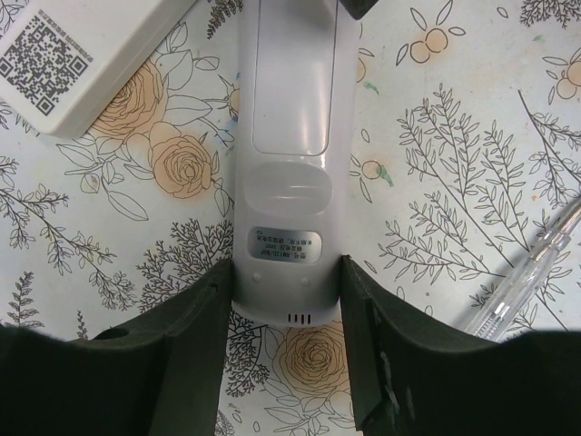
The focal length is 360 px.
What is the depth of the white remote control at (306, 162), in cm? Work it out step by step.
Actual size ~ 4.3 cm
Edge pixels: (235, 161), (348, 164)
Size in the image = sqrt((348 - 235)**2 + (164 - 161)**2) = 113 px
Distance = focal length * actual size / size in the image = 360 * 4.3 / 113 = 13.7 cm
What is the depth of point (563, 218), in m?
0.15
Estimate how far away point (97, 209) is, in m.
0.16
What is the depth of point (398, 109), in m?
0.15
